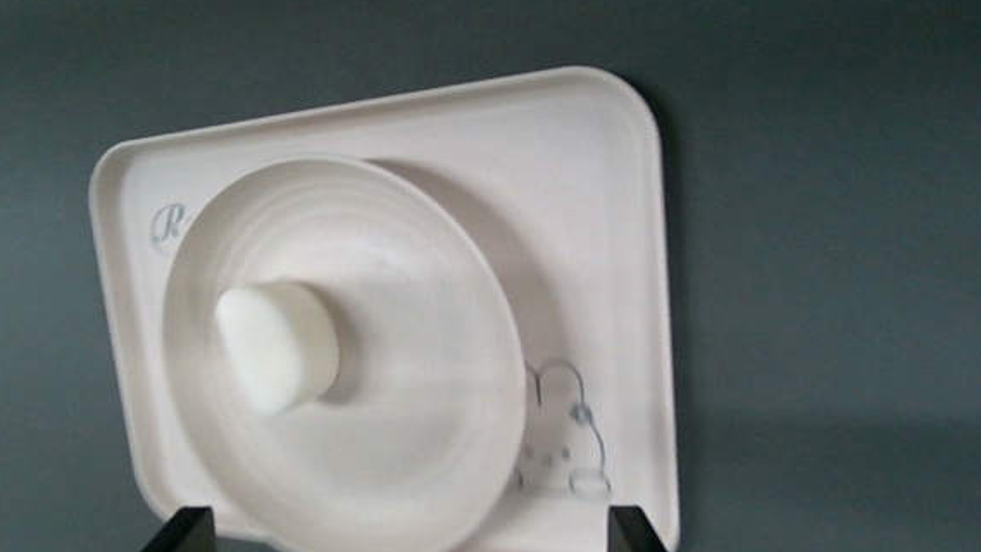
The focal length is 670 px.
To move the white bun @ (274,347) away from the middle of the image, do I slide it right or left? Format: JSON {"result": "left"}
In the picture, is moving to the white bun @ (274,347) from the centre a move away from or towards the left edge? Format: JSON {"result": "towards"}
